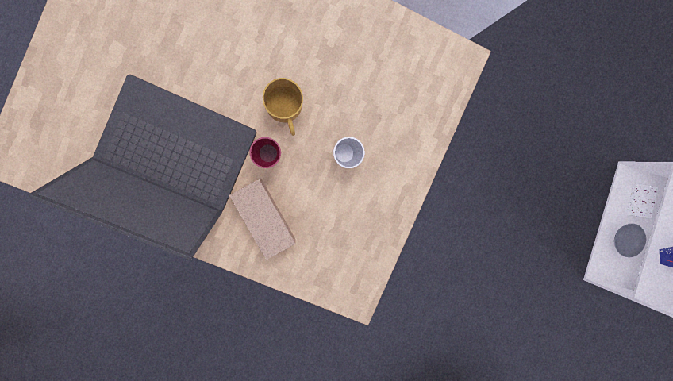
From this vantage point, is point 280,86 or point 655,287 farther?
point 655,287

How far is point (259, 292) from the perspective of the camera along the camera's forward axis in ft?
5.895

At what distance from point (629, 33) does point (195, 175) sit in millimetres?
2093

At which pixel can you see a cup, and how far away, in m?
(265, 152), 0.947 m

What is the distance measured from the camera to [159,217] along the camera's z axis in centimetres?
82.6

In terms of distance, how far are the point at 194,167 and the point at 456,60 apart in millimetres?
682

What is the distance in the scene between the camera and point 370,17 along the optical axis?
95.2cm

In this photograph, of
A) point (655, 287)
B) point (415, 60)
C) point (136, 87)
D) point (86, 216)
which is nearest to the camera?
point (86, 216)

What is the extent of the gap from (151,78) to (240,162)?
0.897 ft

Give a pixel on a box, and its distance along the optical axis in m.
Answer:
(263, 218), 0.904 m

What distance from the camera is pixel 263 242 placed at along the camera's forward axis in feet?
2.979

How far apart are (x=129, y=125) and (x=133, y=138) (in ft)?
0.096

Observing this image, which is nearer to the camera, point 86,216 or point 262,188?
point 86,216

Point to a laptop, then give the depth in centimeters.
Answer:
(155, 170), 91.5 centimeters

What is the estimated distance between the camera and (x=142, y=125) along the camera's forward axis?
90.3 centimetres

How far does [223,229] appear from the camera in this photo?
0.954 meters

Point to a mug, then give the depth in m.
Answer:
(283, 101), 0.942 m

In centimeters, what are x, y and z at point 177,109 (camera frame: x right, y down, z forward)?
(-36.3, -18.5, 91.0)

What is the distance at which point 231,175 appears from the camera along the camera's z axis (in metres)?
0.934

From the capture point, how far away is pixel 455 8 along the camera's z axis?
110.3 cm

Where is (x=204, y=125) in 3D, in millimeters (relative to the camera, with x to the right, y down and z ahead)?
(-304, -151, 919)
